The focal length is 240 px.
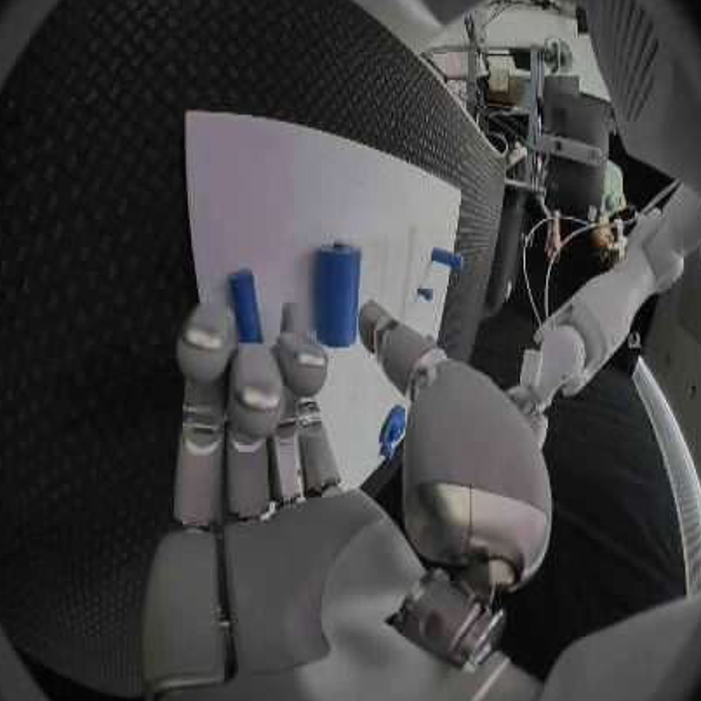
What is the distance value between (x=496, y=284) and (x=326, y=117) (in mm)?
1525

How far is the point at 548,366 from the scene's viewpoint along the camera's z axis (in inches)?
11.48

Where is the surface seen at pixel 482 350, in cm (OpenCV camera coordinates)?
(103.7, -0.4, 166.2)

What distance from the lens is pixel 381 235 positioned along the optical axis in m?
0.219

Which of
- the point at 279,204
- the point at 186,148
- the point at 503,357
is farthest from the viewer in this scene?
the point at 503,357

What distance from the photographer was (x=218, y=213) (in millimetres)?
109

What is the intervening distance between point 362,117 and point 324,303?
0.134m

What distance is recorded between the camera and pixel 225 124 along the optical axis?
0.307 feet

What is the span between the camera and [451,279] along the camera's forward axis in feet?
1.322

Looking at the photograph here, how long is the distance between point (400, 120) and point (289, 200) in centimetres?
15.2

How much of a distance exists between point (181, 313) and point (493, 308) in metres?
1.647

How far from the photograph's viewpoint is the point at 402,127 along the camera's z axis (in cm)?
19.7

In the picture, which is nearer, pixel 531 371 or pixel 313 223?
pixel 313 223

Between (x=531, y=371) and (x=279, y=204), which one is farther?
(x=531, y=371)

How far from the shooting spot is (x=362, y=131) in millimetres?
166

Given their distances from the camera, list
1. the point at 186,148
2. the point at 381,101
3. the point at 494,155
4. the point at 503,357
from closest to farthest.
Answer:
the point at 186,148
the point at 381,101
the point at 494,155
the point at 503,357

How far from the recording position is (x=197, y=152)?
89 millimetres

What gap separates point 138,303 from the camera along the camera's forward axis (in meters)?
0.093

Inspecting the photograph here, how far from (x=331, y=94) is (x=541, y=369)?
1.300 ft

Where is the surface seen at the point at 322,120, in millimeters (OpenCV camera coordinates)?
(-19, -134, 138)

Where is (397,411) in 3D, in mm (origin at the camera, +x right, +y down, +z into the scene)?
(76, 79, 367)

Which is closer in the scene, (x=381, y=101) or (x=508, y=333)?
(x=381, y=101)

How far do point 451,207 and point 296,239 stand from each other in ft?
0.913
